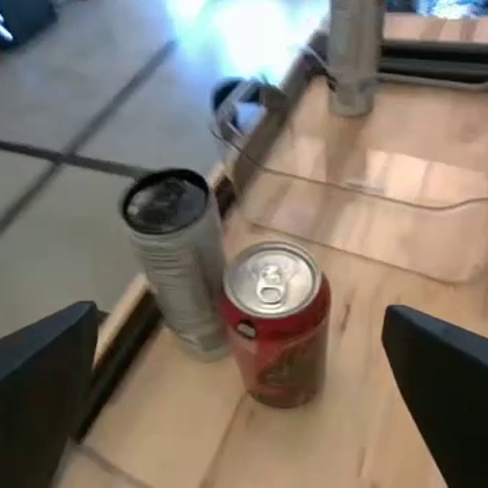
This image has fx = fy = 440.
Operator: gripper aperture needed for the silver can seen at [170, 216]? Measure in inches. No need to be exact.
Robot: 2 in
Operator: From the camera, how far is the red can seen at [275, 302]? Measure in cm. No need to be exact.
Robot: 24 cm
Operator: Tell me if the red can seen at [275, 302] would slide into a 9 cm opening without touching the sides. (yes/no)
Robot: Yes
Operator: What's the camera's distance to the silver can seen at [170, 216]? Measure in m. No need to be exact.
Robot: 0.25 m
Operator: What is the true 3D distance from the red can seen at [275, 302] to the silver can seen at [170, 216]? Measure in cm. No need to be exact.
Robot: 8 cm
